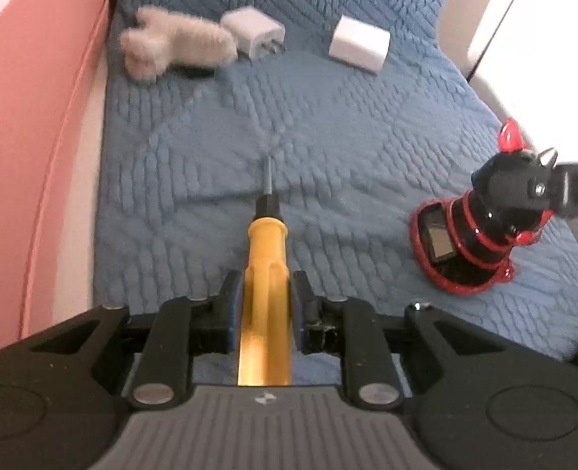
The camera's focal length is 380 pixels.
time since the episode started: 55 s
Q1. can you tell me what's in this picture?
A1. a black gripper is around a yellow-handled tool over grey-blue textured fabric, with two small white blocks, a beige lumpy item and a black and red object nearby, and something red along the left side.

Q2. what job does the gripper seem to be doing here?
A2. picking up or putting down an item

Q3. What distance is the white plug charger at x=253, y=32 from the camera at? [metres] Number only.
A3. 0.298

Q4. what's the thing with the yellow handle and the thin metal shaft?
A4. it looks like a screwdriver.

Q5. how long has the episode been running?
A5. 55 seconds

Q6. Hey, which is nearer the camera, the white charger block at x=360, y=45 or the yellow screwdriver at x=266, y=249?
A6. yellow screwdriver

